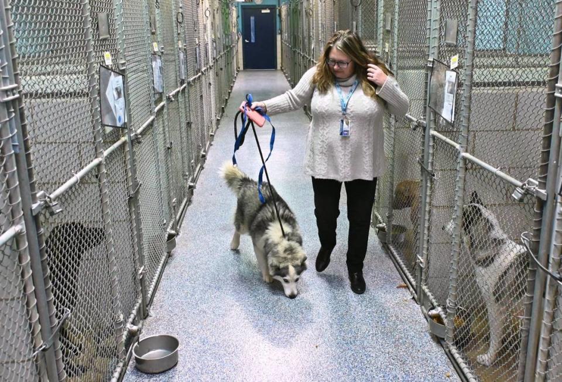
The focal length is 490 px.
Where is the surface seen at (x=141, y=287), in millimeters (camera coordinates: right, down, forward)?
(-821, 569, 2869)

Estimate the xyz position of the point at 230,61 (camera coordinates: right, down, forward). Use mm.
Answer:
(-1426, -3636, 13688)

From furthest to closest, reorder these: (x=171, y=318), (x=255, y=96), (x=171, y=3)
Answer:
(x=255, y=96)
(x=171, y=3)
(x=171, y=318)

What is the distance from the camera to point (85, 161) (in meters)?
2.04

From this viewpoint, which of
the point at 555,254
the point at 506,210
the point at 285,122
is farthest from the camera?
the point at 285,122

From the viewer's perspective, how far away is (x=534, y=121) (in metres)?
2.09

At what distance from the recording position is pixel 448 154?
2.59 metres

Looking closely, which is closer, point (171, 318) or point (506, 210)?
point (506, 210)

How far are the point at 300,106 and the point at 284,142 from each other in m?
4.58

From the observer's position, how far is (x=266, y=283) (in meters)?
3.42

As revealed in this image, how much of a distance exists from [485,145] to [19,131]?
1.98 metres

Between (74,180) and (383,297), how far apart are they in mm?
2152

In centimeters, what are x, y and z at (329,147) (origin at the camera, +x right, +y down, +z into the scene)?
(29, -26, 295)

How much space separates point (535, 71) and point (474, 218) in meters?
0.70

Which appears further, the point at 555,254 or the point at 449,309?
the point at 449,309

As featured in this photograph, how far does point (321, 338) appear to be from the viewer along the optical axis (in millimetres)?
2762

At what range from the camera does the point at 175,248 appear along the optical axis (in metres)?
3.95

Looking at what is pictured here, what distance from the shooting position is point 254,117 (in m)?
2.90

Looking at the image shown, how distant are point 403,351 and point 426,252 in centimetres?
61

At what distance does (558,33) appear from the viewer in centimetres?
150

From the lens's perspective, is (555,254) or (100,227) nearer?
(555,254)

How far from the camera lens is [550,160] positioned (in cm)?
155

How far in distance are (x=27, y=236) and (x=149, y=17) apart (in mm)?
2346
